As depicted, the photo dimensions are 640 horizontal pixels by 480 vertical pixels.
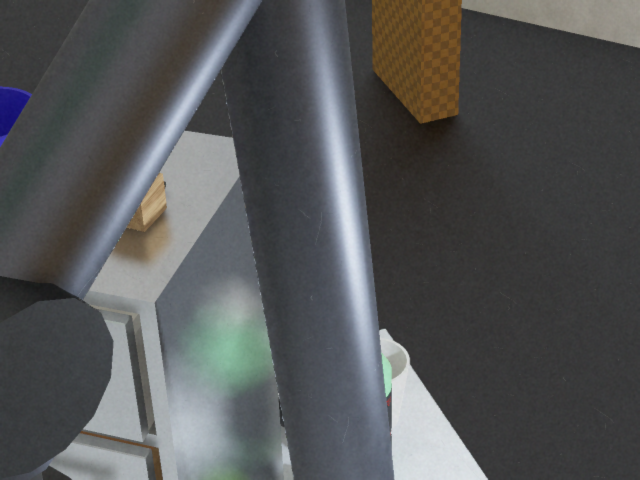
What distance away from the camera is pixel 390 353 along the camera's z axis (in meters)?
1.495

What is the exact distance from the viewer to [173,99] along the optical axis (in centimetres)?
67.3

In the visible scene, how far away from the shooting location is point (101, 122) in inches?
25.96

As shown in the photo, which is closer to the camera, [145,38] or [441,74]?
[145,38]

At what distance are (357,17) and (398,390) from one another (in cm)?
246.7

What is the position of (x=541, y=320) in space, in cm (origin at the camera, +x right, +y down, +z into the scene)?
(44.1, 16.0, 270.8)

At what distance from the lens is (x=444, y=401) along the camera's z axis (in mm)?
2528

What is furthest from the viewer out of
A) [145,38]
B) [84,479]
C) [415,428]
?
[415,428]

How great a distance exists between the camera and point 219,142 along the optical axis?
1.177m

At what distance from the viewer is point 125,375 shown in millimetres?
1038

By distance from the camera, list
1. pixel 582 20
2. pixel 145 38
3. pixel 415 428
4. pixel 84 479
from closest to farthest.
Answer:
1. pixel 145 38
2. pixel 84 479
3. pixel 415 428
4. pixel 582 20

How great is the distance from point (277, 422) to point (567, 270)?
5.202 ft

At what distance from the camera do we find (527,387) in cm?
255.2

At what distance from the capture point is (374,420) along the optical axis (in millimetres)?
945

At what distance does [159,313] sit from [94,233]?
347 millimetres

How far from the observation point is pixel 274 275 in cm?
84.8

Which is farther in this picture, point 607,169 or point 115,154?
point 607,169

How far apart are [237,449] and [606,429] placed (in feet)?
4.445

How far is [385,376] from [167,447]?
32.9cm

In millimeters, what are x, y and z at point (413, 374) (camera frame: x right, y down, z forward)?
(108, 155, 1568)

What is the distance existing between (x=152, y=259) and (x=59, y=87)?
15.23 inches

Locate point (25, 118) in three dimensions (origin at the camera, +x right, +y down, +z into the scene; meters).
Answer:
(-0.146, -0.060, 0.674)

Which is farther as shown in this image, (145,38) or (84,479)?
(84,479)
